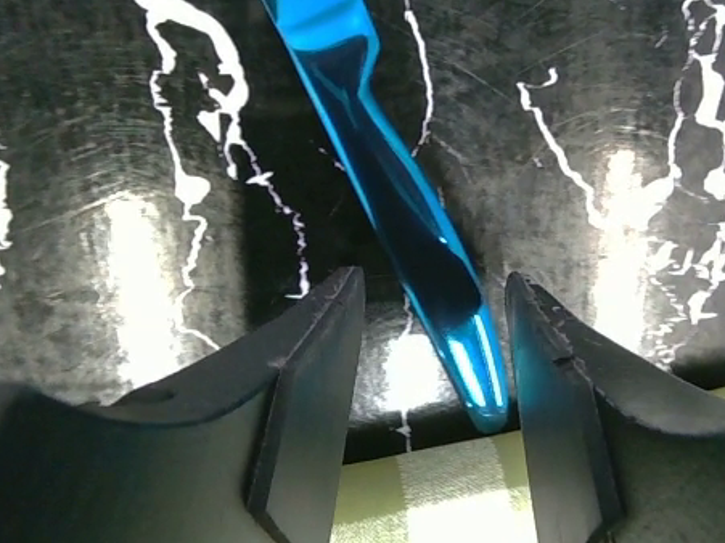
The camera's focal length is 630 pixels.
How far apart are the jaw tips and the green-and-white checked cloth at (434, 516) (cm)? 5.5
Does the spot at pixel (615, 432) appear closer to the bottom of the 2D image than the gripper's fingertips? yes
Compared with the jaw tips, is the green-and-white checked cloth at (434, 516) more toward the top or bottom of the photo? bottom
